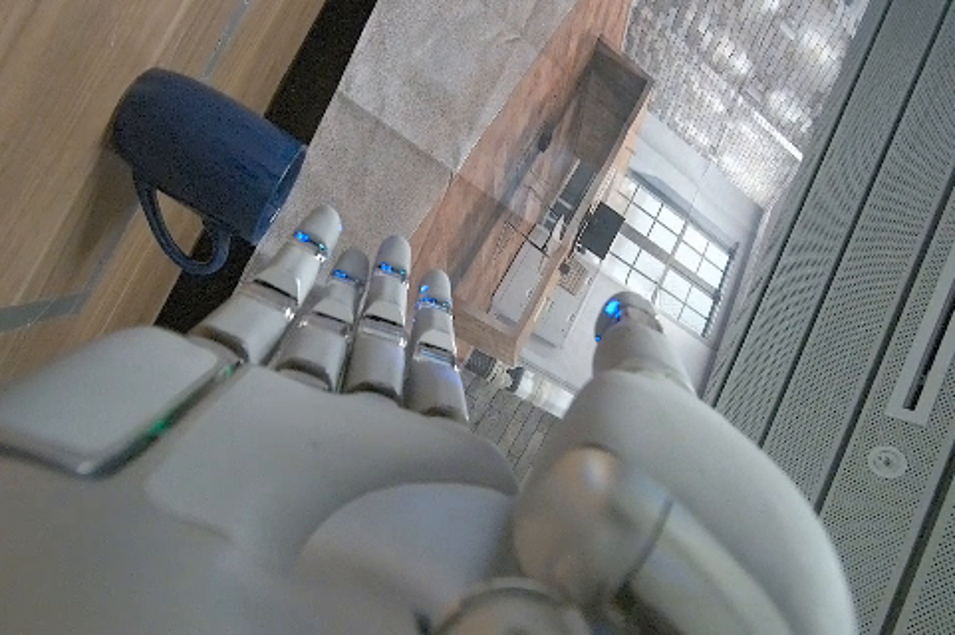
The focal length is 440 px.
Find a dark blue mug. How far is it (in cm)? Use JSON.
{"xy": [207, 151], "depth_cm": 29.2}
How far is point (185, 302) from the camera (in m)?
0.614
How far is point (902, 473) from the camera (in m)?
1.060
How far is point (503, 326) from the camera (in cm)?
70.3
